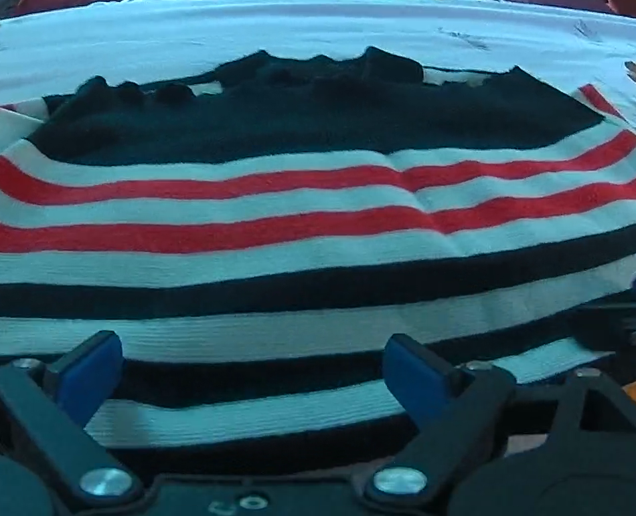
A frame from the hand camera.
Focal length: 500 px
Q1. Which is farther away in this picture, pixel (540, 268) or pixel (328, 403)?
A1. Pixel (540, 268).

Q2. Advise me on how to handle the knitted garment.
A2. Grip it gently and avoid pulling hard, so the knit doesn't stretch or snag.

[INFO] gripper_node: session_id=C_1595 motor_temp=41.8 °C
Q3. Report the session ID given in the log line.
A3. C_1595

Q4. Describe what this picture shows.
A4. A black gripper with blue fingertips is over a knit garment with black, white and red stripes, which lies on a pale cloth surface.

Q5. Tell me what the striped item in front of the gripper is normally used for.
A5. Wearing as clothing

